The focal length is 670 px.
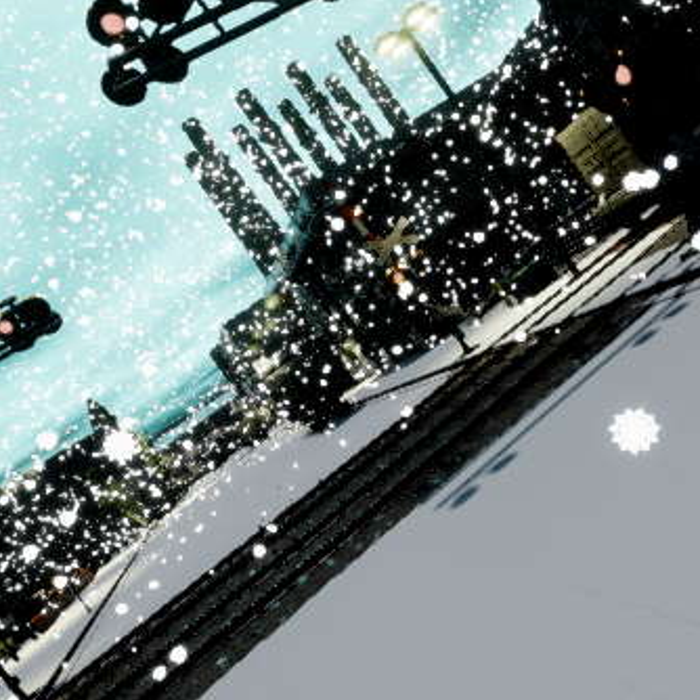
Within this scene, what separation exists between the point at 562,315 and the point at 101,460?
2716 inches

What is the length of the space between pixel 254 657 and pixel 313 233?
28.6 meters

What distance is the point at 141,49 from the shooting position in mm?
10173

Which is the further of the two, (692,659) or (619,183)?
(619,183)

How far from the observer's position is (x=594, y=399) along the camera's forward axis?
9.64 meters

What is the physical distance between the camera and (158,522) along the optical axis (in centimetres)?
7238

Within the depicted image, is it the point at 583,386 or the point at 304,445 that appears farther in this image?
the point at 304,445

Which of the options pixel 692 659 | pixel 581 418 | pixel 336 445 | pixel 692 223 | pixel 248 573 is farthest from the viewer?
pixel 336 445

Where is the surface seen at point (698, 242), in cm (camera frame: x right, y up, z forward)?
(328, 100, 608)

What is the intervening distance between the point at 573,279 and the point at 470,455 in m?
11.5

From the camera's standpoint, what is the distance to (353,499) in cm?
1364

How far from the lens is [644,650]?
4.15m

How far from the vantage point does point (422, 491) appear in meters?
11.3

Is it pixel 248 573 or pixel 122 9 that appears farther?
pixel 248 573

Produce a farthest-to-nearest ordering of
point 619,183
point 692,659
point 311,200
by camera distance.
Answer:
point 311,200 > point 619,183 > point 692,659

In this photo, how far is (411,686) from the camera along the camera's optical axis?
579 centimetres

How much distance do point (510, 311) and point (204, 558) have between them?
47.4ft

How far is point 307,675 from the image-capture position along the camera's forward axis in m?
7.64

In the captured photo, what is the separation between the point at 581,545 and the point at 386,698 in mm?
2226

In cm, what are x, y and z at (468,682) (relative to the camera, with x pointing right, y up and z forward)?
(96, -266, 523)

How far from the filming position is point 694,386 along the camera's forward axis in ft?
24.6

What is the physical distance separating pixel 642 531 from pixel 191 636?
31.7ft

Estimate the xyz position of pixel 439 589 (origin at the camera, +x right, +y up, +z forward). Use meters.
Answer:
(1.00, -2.66, 7.27)
